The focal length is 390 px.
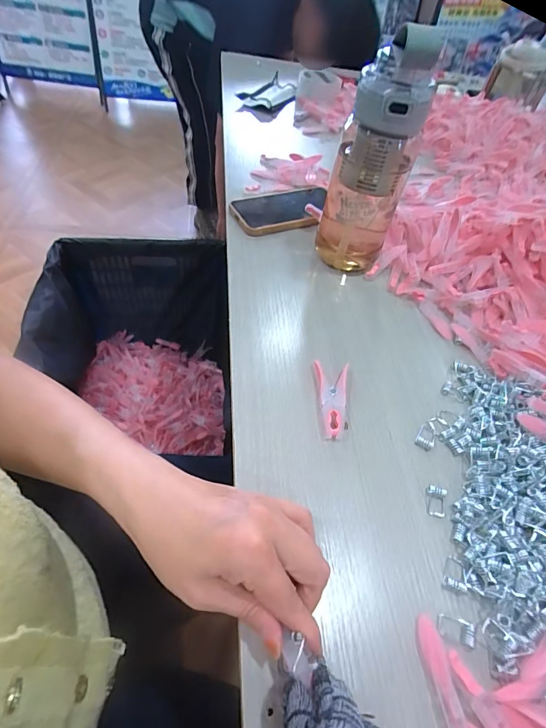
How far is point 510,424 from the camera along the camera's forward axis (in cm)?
34.6

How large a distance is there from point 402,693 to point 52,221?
1970 millimetres

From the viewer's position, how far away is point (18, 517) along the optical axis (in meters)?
0.227

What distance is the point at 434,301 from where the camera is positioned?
17.77 inches

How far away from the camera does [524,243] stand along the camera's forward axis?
0.446 metres

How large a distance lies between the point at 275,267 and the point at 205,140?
1.201 metres

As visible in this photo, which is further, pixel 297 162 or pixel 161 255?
pixel 161 255

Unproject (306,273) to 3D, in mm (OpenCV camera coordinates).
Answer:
(40, -110, 471)

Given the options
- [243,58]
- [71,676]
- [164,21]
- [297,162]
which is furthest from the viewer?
[164,21]

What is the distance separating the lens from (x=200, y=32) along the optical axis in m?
1.183

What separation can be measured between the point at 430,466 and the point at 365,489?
0.206 ft

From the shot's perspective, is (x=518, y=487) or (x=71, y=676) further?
(x=518, y=487)

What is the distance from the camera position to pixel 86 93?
2.251 meters

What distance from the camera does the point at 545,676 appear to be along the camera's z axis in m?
0.230

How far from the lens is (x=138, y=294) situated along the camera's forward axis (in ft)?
3.811

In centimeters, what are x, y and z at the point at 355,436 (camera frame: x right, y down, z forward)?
(7.2, 6.4, 33.9)

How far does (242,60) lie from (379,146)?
88.5 centimetres

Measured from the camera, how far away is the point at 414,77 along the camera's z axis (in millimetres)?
308

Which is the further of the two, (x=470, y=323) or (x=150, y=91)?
(x=150, y=91)

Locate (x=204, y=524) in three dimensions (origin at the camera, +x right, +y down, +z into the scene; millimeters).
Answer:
(-39, 93, 224)

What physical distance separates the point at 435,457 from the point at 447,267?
248mm

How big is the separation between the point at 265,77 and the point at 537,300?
806 mm

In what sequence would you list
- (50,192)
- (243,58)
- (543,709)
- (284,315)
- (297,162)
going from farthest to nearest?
(50,192)
(243,58)
(297,162)
(284,315)
(543,709)
